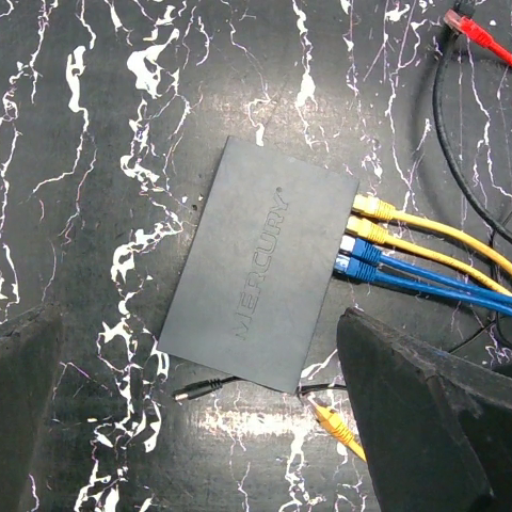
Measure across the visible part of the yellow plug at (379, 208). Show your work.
Actual size ≈ 3.1 cm
Edge pixels: (354, 202), (394, 213)
Apparent size = sqrt((394 - 354)^2 + (213 - 202)^2) = 41 px
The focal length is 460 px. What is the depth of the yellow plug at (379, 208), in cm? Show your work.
Distance = focal length * actual size / apparent size = 460 * 3.1 / 41 = 34.8 cm
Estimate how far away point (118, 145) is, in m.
0.346
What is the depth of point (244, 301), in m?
0.316
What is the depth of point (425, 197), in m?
0.356
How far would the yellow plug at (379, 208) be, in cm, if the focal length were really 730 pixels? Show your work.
Distance = focal length * actual size / apparent size = 730 * 3.1 / 41 = 55.2 cm
